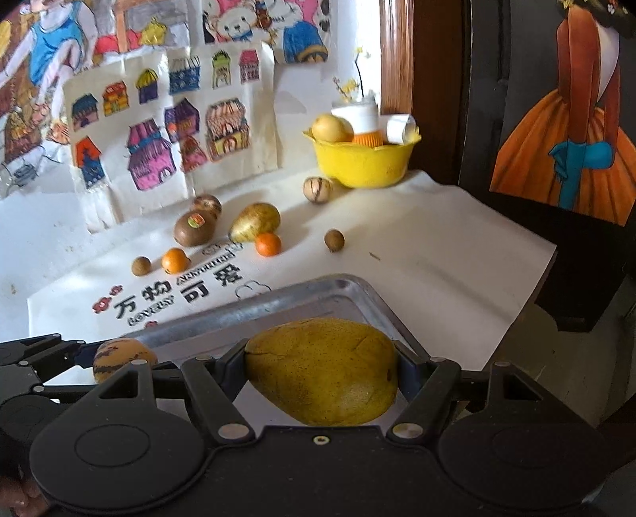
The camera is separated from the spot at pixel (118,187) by 37.8 cm.
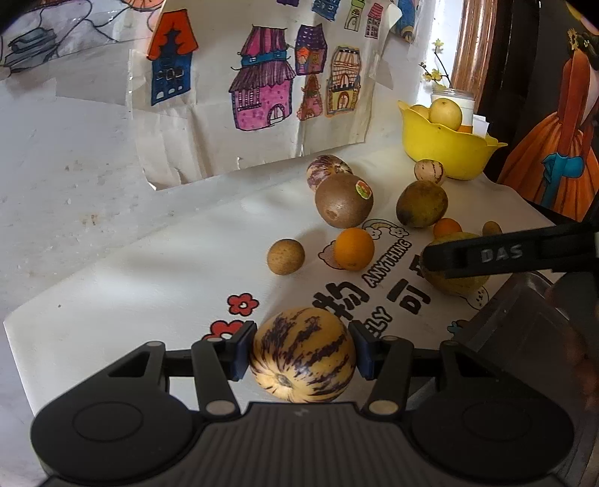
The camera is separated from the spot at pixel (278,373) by 11.0 cm.
